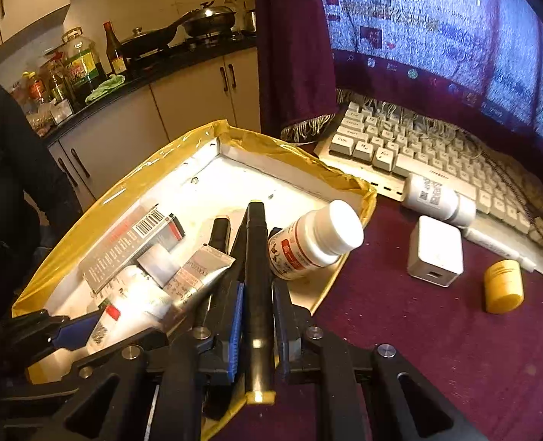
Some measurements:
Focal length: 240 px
The spot at (87, 325) and the spot at (408, 189) differ in depth, and the closer of them is the spot at (87, 325).
The Euclidean distance from the spot at (105, 71) to the spot at (232, 35) measures 31 in.
Relative to the camera, the spot at (175, 211) sits at a depth of 8 in.
